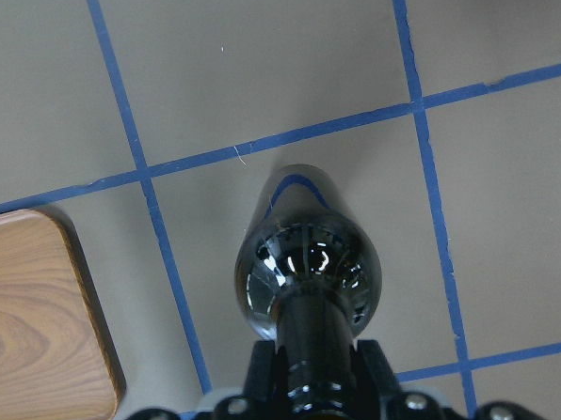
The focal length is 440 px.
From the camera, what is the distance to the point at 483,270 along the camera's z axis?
38.1cm

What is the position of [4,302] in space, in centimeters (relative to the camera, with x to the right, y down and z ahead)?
(-26.5, 8.9, 42.1)

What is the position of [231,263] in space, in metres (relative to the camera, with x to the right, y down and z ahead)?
(-0.045, 0.049, 0.398)

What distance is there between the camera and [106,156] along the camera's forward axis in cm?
38.6

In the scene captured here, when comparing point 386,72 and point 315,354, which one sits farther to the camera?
point 386,72

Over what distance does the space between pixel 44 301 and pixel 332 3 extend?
37.4 centimetres

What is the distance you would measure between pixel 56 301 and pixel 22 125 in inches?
6.51

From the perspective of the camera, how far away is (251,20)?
0.354 meters

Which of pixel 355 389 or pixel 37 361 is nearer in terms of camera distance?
pixel 355 389

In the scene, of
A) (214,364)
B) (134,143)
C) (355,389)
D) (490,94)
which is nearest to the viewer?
(355,389)

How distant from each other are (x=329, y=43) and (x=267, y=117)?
3.10 inches

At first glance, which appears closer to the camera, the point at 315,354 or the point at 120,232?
the point at 315,354

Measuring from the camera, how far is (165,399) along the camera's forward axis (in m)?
0.431

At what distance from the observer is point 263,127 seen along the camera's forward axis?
1.216 feet

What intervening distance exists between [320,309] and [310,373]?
0.114ft

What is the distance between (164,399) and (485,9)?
45.2cm

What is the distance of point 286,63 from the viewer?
359mm

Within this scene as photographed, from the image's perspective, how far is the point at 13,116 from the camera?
38.6cm

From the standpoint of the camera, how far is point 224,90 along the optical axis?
367 mm

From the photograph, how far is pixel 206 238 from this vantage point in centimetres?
39.5

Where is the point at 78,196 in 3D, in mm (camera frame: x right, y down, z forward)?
(-183, -12, 396)

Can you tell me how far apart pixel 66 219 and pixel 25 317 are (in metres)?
0.109

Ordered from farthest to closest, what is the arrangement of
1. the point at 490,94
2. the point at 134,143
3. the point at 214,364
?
the point at 214,364, the point at 134,143, the point at 490,94
